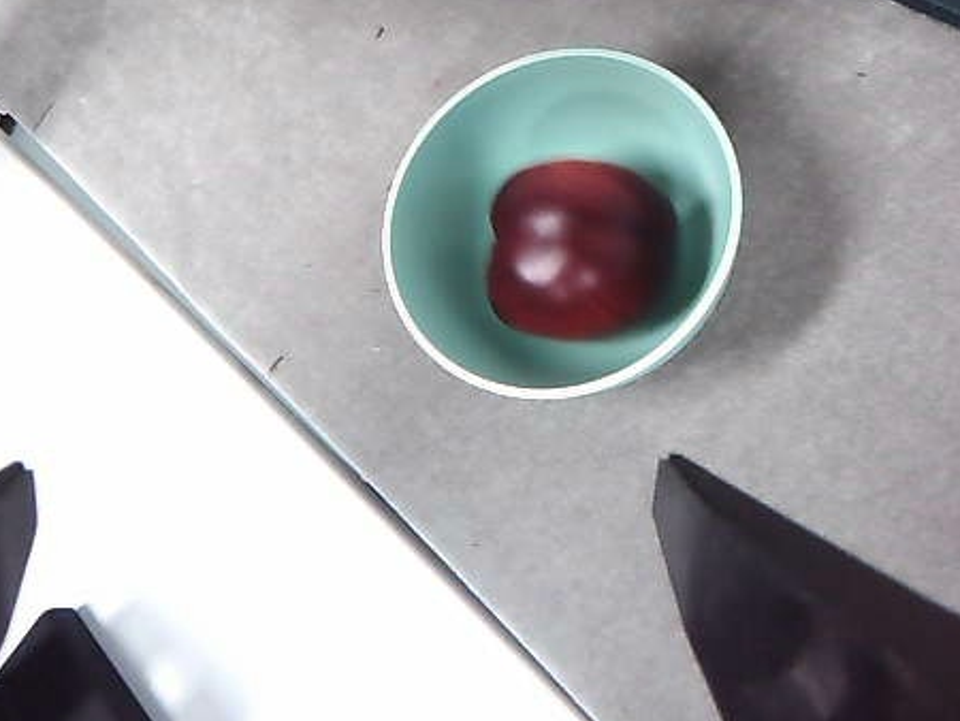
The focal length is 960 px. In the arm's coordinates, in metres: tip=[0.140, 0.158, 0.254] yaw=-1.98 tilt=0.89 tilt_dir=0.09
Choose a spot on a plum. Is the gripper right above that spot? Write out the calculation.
Plum: at (579, 250)
Spot straight below the gripper: (714, 587)
Error right in the image: about -0.017 m
Error up in the image: about 0.099 m
Image right, in the arm's axes = (cos(yaw), sin(yaw)) = (cos(-1.98), sin(-1.98)) = (-0.398, -0.917)
Image up, in the arm's axes = (-sin(yaw), cos(yaw)) = (0.917, -0.398)
Move = error right * image right + error up * image up = -0.017 * (-0.398, -0.917) + 0.099 * (0.917, -0.398) = (0.098, -0.024) m
Target = tip + move = (0.140, 0.158) + (0.098, -0.024) = (0.238, 0.134) m
Distance to move = sqrt(0.098^2 + (-0.024)^2) = 0.101 m
Lined up (within 0.02 m)? 0.101 >= 0.02, so no
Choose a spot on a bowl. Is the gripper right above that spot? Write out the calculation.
Bowl: at (585, 94)
Spot straight below the gripper: (714, 587)
Error right in the image: about -0.014 m
Error up in the image: about 0.165 m
Image right, in the arm's axes = (cos(yaw), sin(yaw)) = (cos(-1.98), sin(-1.98)) = (-0.398, -0.917)
Image up, in the arm's axes = (-sin(yaw), cos(yaw)) = (0.917, -0.398)
Move = error right * image right + error up * image up = -0.014 * (-0.398, -0.917) + 0.165 * (0.917, -0.398) = (0.157, -0.053) m
Target = tip + move = (0.140, 0.158) + (0.157, -0.053) = (0.297, 0.105) m
Distance to move = sqrt(0.157^2 + (-0.053)^2) = 0.166 m
Lined up (within 0.02 m)? 0.166 >= 0.02, so no
